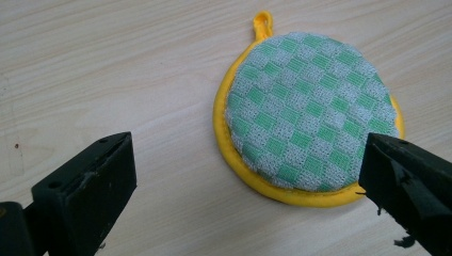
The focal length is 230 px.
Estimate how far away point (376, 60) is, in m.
0.18
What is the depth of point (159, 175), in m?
0.16
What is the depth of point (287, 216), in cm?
15.2
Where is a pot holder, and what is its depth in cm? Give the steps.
Location: (308, 116)
Opposite edges: (267, 197), (346, 45)
Apparent span = √((346 − 267)² + (197 − 45)²) = 171 px
Physical span ≈ 11.2 cm
Distance = focal length × physical span ÷ apparent span = 230 × 11.2 ÷ 171 = 15.1 cm
